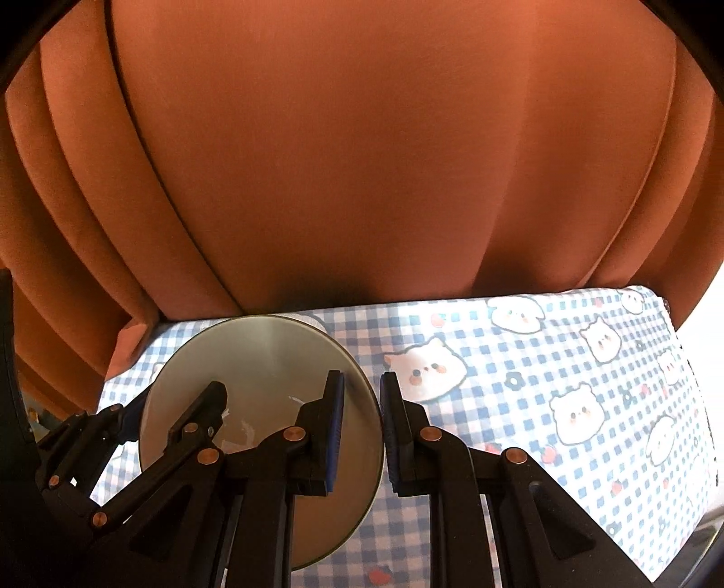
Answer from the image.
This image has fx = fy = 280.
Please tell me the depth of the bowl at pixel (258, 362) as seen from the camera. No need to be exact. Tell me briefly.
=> Depth: 0.14 m.
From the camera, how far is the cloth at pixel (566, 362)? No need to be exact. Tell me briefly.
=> 0.32 m, roughly.
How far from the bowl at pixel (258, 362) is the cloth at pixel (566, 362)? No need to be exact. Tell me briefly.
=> Just about 0.41 m.
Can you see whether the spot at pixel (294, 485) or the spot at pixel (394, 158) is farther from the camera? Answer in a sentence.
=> The spot at pixel (394, 158) is the farther one.
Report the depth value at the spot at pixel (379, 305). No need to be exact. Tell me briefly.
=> Roughly 0.39 m.
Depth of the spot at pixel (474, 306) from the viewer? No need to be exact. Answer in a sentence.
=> I'd say 0.38 m.
